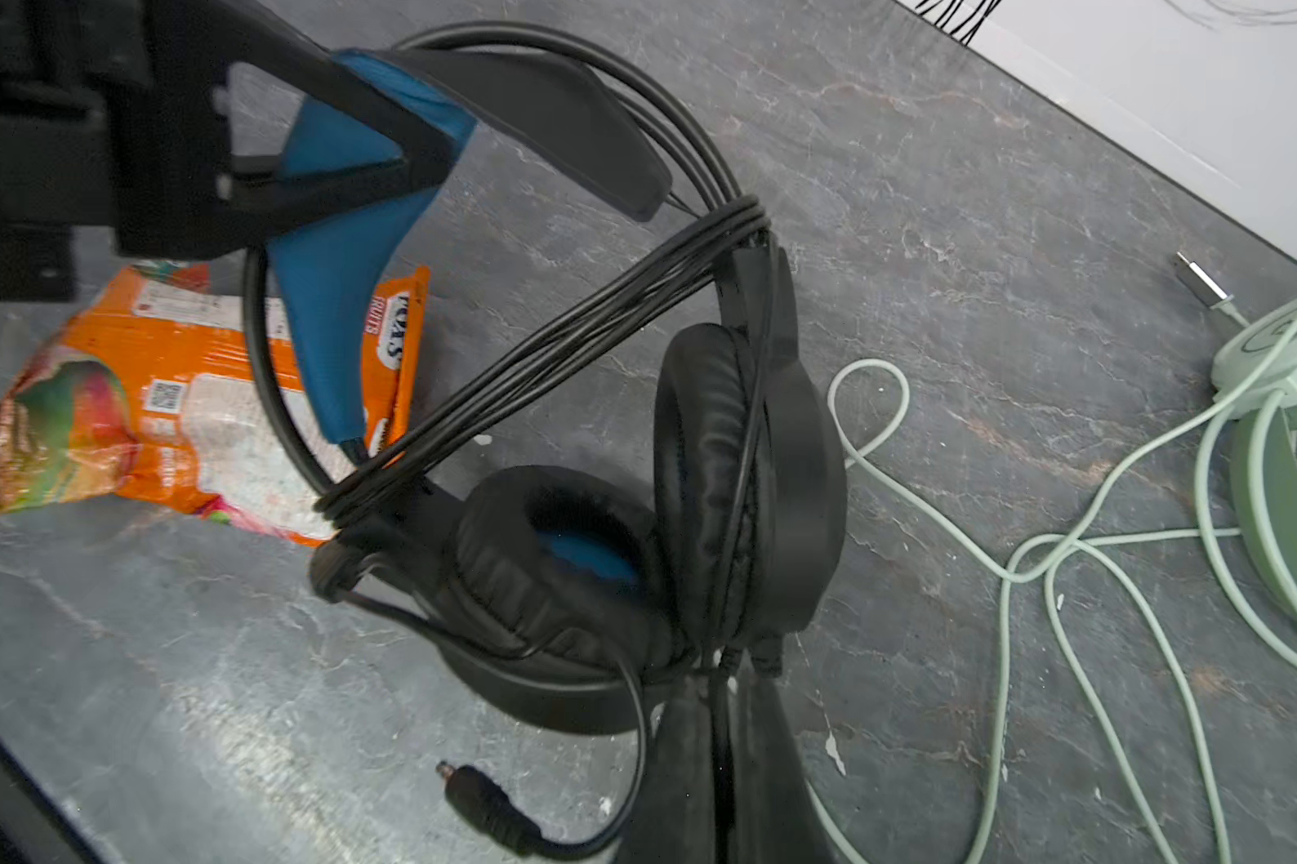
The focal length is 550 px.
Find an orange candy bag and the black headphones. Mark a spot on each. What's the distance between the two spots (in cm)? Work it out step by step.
Orange candy bag: pixel (127, 414), depth ≈ 21.3 cm
Black headphones: pixel (580, 594), depth ≈ 17.3 cm
Difference across the image ≈ 19.4 cm
Depth difference = 21.3 − 17.3 = 4.0 cm
Distance = √(difference across the image² + depth difference²) = √(19.4² + 4.0²) = 19.8 cm
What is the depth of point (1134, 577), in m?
0.314
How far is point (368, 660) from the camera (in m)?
0.235
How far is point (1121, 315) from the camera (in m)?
0.397
